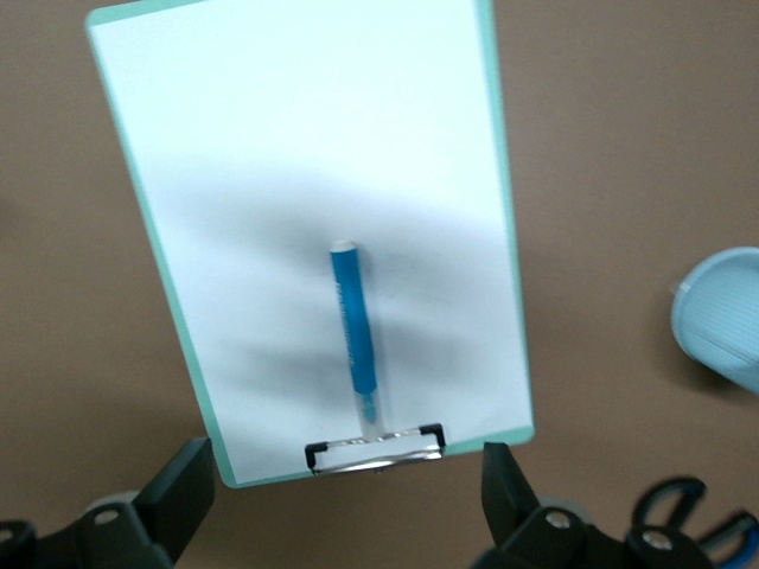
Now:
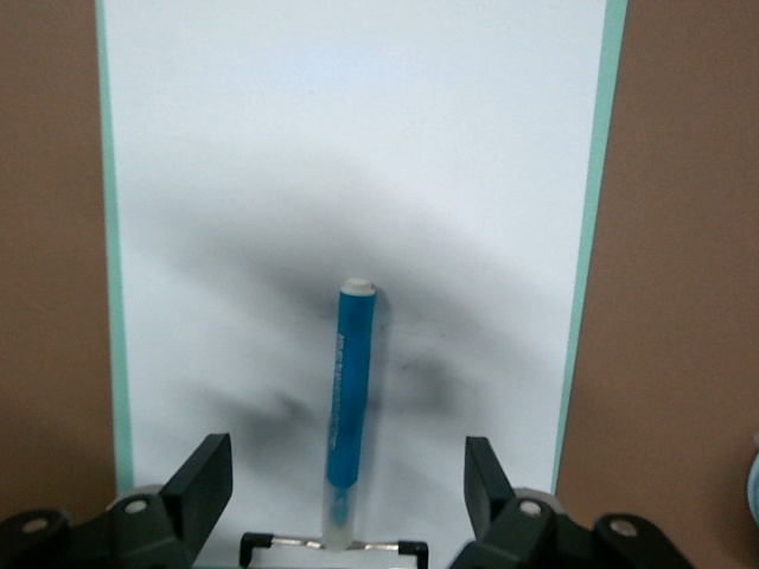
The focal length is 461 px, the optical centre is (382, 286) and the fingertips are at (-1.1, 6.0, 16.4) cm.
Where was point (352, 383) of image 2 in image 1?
[355, 316]
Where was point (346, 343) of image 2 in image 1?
[343, 288]
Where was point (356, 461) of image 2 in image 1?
[372, 372]
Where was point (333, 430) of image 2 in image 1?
[350, 353]
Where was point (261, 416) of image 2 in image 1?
[296, 355]
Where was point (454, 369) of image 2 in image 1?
[429, 290]
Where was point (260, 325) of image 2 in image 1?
[279, 289]
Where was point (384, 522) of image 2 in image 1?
[406, 413]
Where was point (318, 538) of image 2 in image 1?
[359, 437]
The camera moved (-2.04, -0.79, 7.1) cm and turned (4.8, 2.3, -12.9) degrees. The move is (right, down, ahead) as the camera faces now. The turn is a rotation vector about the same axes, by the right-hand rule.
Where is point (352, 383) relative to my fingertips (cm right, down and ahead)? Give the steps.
Same point in image 1: (355, 316)
Lens distortion: small
Corrected for the turn = (355, 316) rotated by (-4.8, -2.3, 12.9) degrees = (326, 346)
Parallax in y = 346 − 383 = -37 px
Pixels from centre = 346 − 286 = 60 px
Depth = (focal length × move down − pixels from centre × move ahead) / parallax = (461 × (-0.79) − 60 × 7.1) / (-37) = (-364.19 − 426) / (-37) = -790.19 / (-37) = 21.4 cm
Right of the camera = (x − centre x) × depth / focal length = (352 − 382) × 21.4 / 461 = -1.4 cm
Down from the camera = (y − centre y) × depth / focal length = (383 − 286) × 21.4 / 461 = 4.5 cm
Offset = (right, down, depth) − fingertips = (-1.4, 4.5, 21.4) − (-1.1, 6.0, 16.4) = (-0.3, -1.5, 5.0) cm
If I closed now, would that point be between the fingertips? no
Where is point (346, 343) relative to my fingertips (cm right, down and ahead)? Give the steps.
Same point in image 1: (343, 288)
Lens distortion: small
Corrected for the turn = (343, 288) rotated by (-4.8, -2.3, 12.9) degrees = (320, 316)
Parallax in y = 316 − 343 = -27 px
Pixels from centre = 316 − 286 = 30 px
Depth = (focal length × move down − pixels from centre × move ahead) / parallax = (461 × (-0.79) − 30 × 7.1) / (-27) = (-364.19 − 213) / (-27) = -577.19 / (-27) = 21.4 cm
Right of the camera = (x − centre x) × depth / focal length = (346 − 382) × 21.4 / 461 = -1.7 cm
Down from the camera = (y − centre y) × depth / focal length = (343 − 286) × 21.4 / 461 = 2.6 cm
Offset = (right, down, depth) − fingertips = (-1.7, 2.6, 21.4) − (-1.1, 6.0, 16.4) = (-0.6, -3.4, 5.0) cm
If I closed now, would that point be between the fingertips? no
